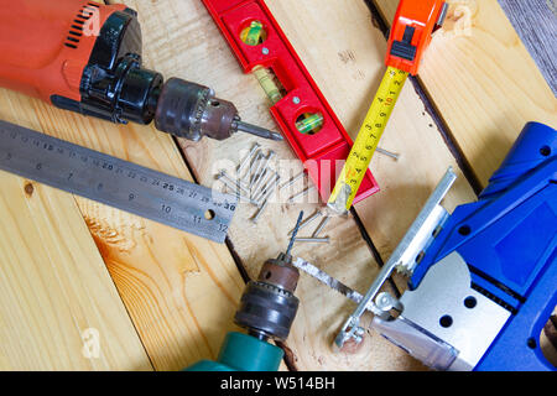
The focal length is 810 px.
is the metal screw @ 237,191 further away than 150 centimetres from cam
No
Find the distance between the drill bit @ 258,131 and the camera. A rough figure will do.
61 centimetres
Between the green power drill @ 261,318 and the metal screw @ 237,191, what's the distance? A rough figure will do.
12 centimetres
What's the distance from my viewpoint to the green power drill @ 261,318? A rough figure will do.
56 centimetres
